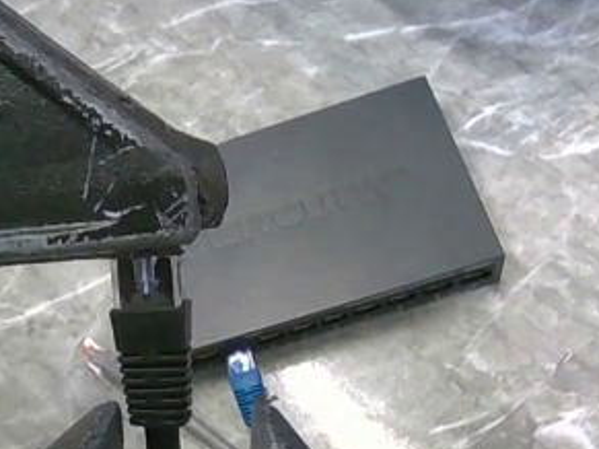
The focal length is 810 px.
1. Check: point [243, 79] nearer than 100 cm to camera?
yes
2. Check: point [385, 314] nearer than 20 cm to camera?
no
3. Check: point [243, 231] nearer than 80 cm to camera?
yes
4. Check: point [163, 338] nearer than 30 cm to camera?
yes
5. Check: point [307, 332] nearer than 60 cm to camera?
yes
